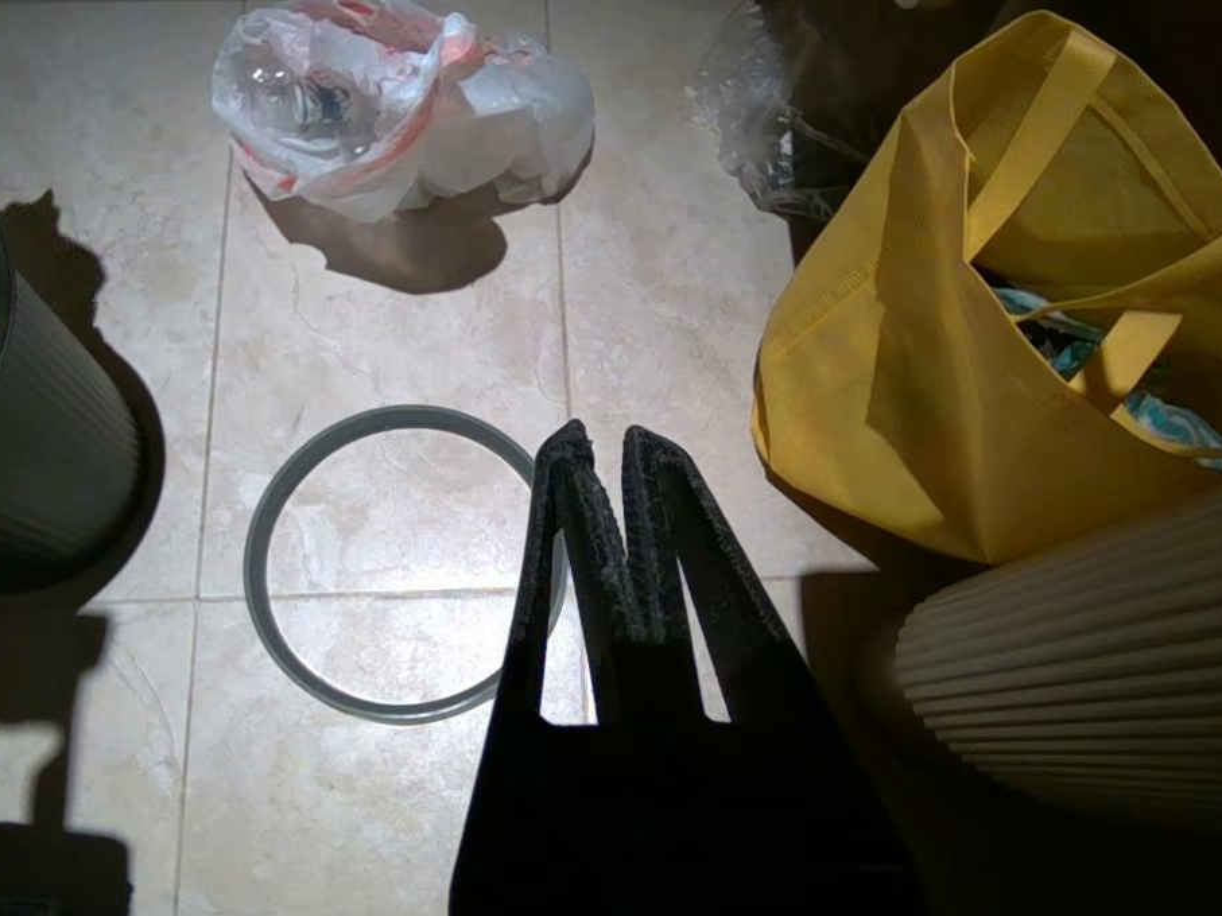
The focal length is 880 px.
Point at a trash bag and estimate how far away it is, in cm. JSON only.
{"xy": [388, 109], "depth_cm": 62.4}
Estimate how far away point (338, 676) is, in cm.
76.3
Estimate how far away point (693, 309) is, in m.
0.96
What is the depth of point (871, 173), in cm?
61.6
